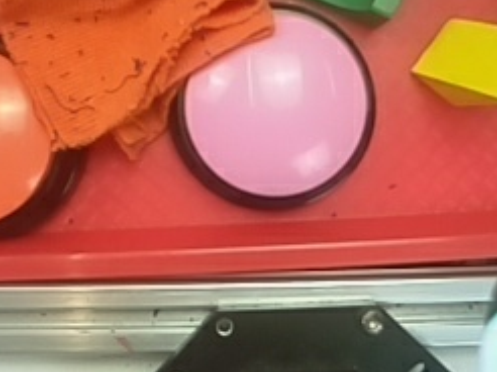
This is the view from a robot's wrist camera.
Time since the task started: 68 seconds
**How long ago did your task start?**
68 seconds ago

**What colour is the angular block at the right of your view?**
Yellow

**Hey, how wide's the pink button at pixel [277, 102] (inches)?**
The physical width of the pink button at pixel [277, 102] comes out to 3.1 inches.

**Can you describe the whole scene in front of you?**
A red tray holds round, dark-rimmed domes, a crumpled orange cloth with dark specks, and parts of green and yellow objects. Below the tray is a silvery metal rail, with a black plate fastened by screws at the bottom of the view.

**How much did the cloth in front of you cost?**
I can't tell the cloth's price from a photo.

